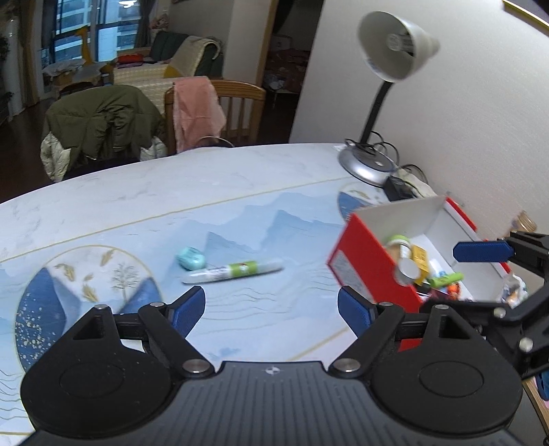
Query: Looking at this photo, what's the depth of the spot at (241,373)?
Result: about 0.057 meters
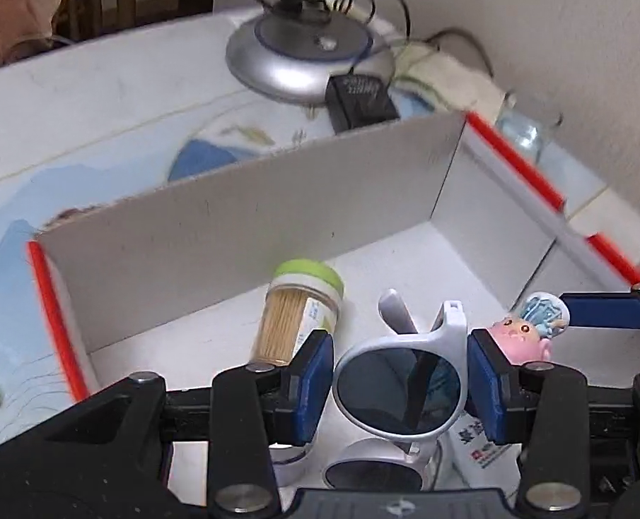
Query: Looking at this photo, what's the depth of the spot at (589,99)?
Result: about 0.525 meters
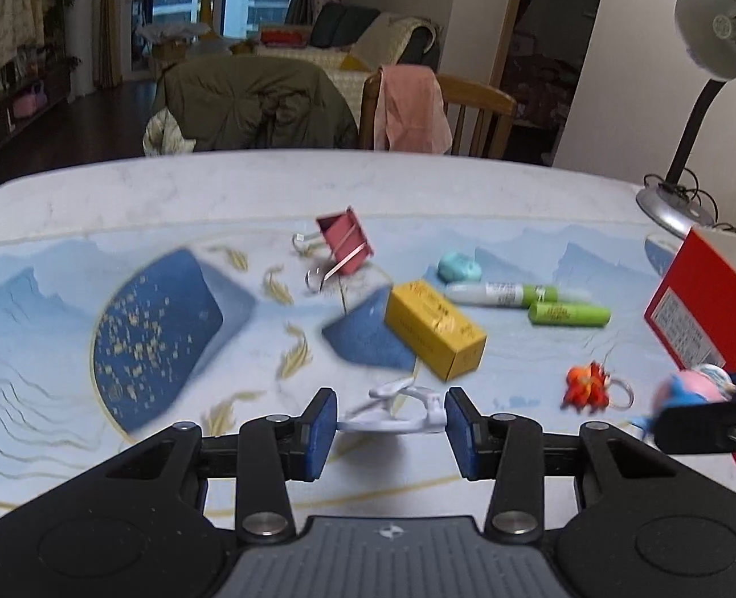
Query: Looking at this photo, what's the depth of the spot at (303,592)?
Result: about 0.046 meters
